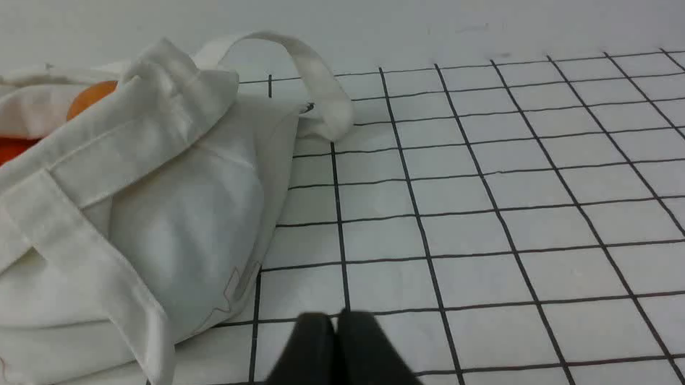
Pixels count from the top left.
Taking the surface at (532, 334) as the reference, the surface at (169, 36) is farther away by 20.8cm.
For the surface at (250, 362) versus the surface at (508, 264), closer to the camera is the surface at (250, 362).
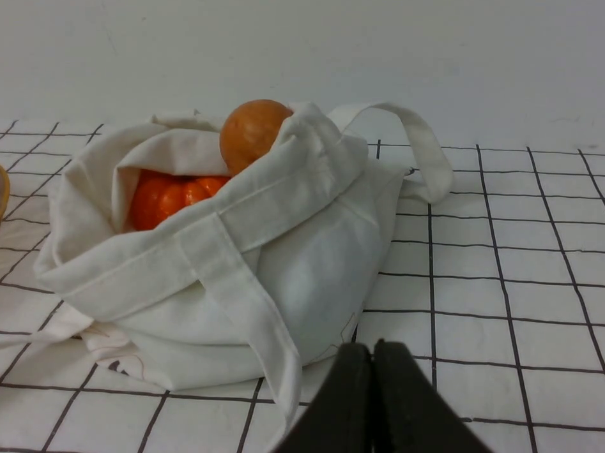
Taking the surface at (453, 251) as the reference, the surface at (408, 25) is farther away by 9.1cm.
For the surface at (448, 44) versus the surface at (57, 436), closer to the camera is the surface at (57, 436).
